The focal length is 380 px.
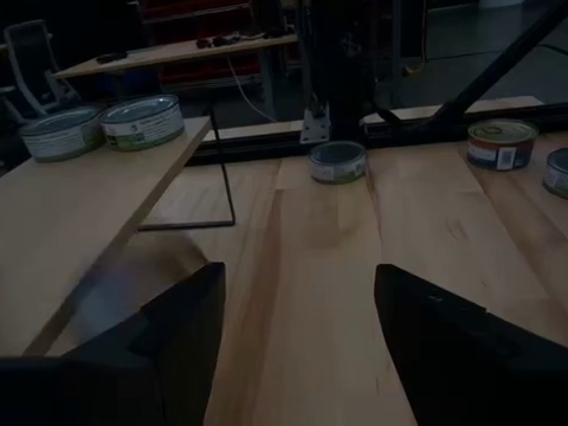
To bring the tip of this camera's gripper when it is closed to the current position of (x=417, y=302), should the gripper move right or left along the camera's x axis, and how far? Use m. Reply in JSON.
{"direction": "right", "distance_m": 0.022}

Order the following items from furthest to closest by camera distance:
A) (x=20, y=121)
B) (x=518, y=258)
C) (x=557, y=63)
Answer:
(x=557, y=63) > (x=20, y=121) > (x=518, y=258)

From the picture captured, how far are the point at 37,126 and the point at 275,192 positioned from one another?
31.1cm

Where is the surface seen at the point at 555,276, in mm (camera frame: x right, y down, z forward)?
(251, 59, 359)

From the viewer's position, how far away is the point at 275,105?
316.6cm

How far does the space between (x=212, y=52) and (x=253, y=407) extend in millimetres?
2606

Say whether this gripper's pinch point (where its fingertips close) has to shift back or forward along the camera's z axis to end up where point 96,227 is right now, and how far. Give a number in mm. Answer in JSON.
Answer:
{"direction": "forward", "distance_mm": 153}

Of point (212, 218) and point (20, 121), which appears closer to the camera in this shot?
point (212, 218)

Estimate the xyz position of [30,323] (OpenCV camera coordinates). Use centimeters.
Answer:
(-12.9, 5.6, 18.8)

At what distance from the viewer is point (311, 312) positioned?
0.362 meters

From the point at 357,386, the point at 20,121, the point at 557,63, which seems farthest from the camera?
the point at 557,63

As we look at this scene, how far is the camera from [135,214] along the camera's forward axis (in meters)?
0.277

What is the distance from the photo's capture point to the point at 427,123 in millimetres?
635

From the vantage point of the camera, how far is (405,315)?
88 mm

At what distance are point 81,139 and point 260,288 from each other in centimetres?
24.4

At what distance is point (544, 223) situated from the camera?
426 millimetres

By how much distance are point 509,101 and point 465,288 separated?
20.73 inches

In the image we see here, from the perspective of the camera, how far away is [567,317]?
12.56 inches

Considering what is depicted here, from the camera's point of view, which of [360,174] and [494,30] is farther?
[494,30]

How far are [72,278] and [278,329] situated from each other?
0.190 meters

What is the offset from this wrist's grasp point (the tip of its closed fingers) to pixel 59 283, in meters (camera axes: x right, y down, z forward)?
(-0.136, 0.020, 0.105)

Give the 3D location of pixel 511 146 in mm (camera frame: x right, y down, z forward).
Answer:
(299, -88, 512)

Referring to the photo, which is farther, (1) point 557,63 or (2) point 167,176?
(1) point 557,63

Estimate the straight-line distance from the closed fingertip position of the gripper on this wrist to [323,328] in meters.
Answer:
0.250

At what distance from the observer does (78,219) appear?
27.7cm

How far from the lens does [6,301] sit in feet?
0.674

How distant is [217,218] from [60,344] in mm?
241
